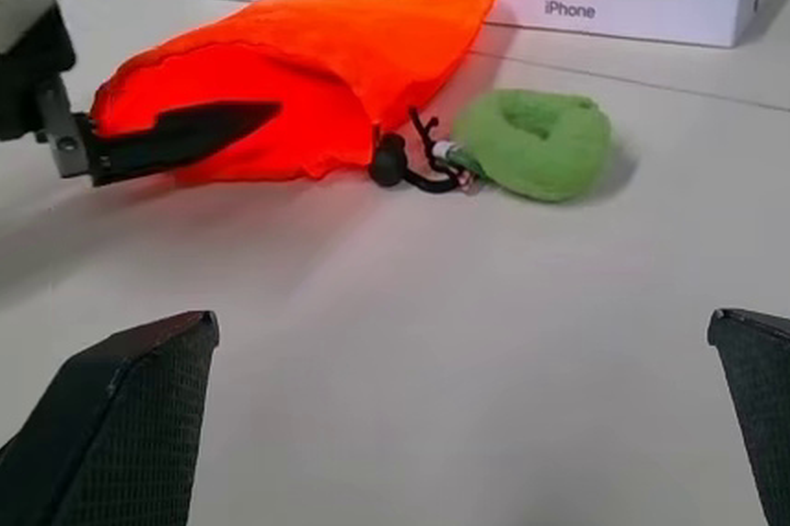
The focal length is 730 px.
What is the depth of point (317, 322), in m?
0.211
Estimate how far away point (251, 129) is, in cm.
27.1
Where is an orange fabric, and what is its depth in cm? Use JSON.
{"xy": [345, 61], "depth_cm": 27.4}
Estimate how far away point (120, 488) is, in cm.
6.9
